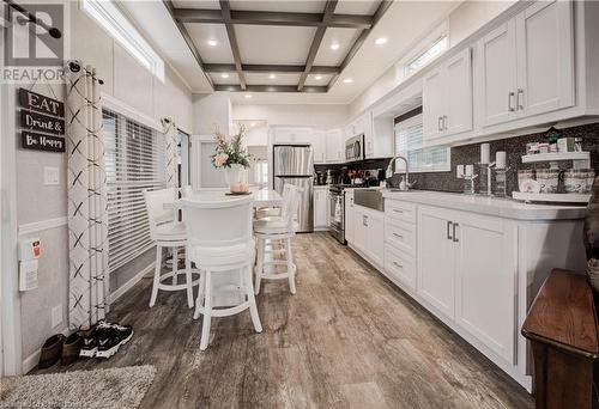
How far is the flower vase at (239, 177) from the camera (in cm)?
335.5
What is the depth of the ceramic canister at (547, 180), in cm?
179.2
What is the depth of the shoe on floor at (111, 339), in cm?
205.9
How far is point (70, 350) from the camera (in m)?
1.921
